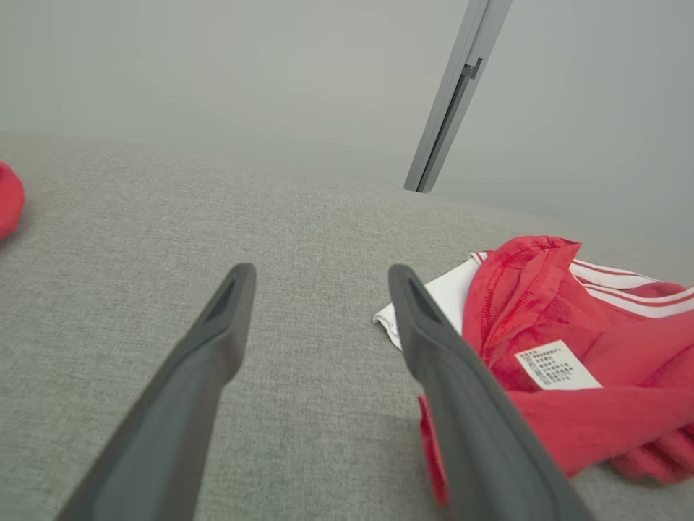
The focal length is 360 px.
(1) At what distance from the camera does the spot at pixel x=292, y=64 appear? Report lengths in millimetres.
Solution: The depth of the spot at pixel x=292, y=64 is 591 mm.
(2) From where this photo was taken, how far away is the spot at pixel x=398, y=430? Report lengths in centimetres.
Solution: The spot at pixel x=398, y=430 sits 17.7 cm from the camera.
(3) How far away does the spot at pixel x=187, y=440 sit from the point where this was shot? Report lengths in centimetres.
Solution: The depth of the spot at pixel x=187, y=440 is 6.1 cm.
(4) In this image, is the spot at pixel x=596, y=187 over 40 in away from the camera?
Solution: No
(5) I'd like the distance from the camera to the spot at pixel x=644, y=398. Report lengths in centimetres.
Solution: From where the picture was taken, the spot at pixel x=644, y=398 is about 15.3 cm away.
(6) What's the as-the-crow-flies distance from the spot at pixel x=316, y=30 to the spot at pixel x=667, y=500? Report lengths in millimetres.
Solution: The distance of the spot at pixel x=316, y=30 from the spot at pixel x=667, y=500 is about 669 mm.
